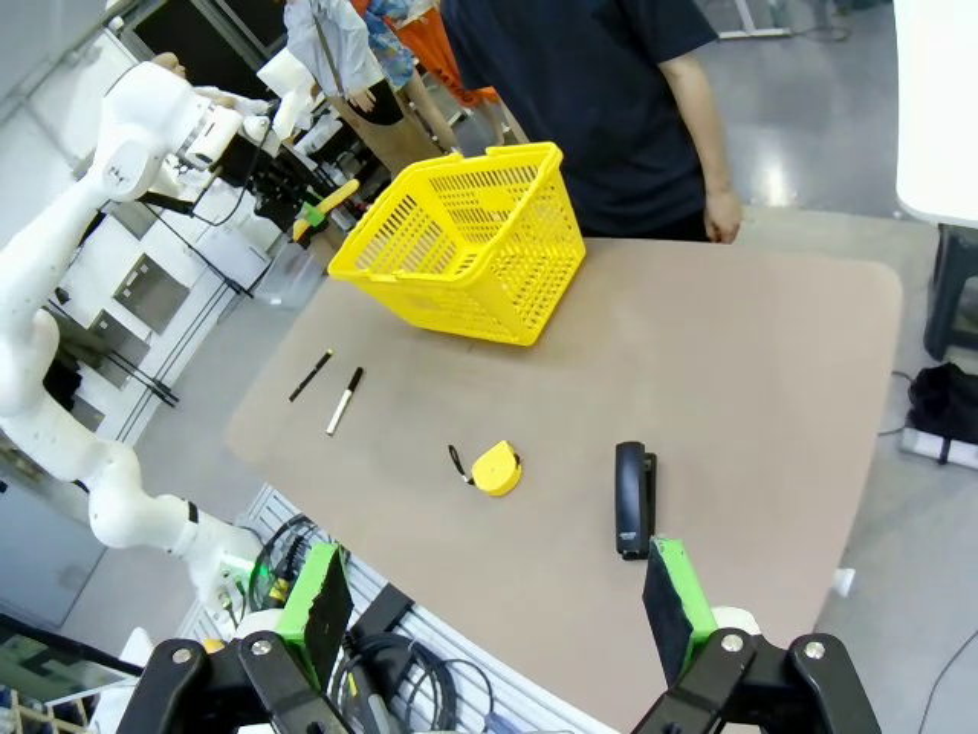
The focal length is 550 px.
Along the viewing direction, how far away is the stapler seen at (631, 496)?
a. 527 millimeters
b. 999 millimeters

a. 527 millimeters

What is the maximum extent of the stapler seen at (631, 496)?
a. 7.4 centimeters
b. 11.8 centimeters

b. 11.8 centimeters

